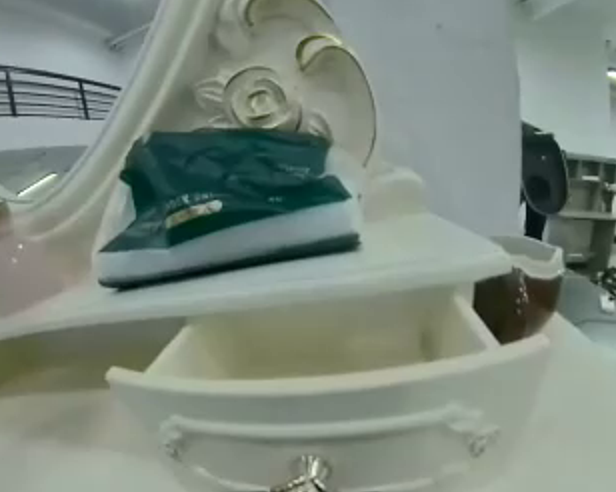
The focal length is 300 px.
Of the surface at (357,223) and the surface at (517,205), the shallower in depth is the surface at (357,223).
The z-distance from the camera to the green pouch at (235,195) is 15.9 centimetres.
The range from the camera to the surface at (105,397) is 21.0 centimetres.
The camera sees the surface at (245,105) at a depth of 23.0 centimetres.
In this image, the depth of the surface at (171,219) is roughly 15.1 centimetres.
From the camera, the surface at (519,211) is more distant than the surface at (205,195) by 13.4 centimetres.
The distance separating the green pouch at (235,195) and the surface at (105,397) is roughly 21.1 centimetres.
Taking depth into account, the surface at (517,205) and the surface at (245,105) are 26.9 centimetres apart.
